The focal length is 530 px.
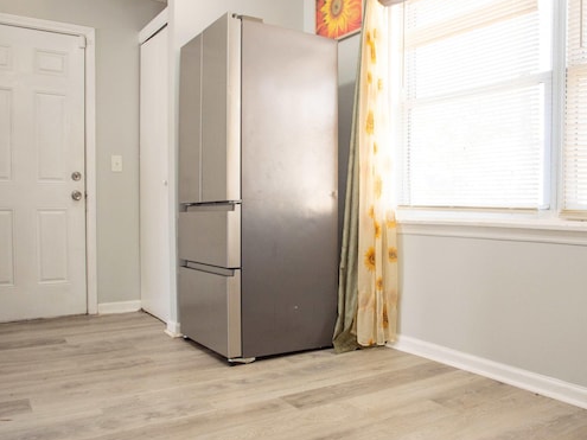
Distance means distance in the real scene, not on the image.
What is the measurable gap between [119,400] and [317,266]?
119 centimetres

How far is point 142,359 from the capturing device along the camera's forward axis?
2737 mm

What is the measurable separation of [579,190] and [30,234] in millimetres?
3402

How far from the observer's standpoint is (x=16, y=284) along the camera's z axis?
3.73m

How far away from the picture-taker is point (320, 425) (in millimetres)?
1862

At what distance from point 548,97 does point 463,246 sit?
0.75m

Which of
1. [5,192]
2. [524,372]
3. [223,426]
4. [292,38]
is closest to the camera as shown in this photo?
[223,426]

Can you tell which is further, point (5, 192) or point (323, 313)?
point (5, 192)

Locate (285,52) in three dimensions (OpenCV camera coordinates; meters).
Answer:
(-0.04, -0.87, 2.80)

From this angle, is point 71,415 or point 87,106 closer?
point 71,415

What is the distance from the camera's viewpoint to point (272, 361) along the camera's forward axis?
106 inches

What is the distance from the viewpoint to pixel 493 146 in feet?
8.01

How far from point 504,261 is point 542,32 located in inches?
39.3

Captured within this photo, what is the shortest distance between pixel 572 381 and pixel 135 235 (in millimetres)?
3125

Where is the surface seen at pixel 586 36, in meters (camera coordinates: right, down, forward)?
(1.16, -0.73, 2.06)

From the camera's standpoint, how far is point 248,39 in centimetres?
269

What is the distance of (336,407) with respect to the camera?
6.65ft

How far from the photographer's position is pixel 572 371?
2.02 metres

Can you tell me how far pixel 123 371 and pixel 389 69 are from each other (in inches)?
80.0

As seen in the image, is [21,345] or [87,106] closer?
[21,345]

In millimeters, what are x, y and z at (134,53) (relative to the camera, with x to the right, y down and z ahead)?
(-1186, -1243, 4087)

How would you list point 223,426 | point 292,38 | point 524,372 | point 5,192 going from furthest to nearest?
point 5,192 > point 292,38 > point 524,372 > point 223,426

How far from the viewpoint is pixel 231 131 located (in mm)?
2654
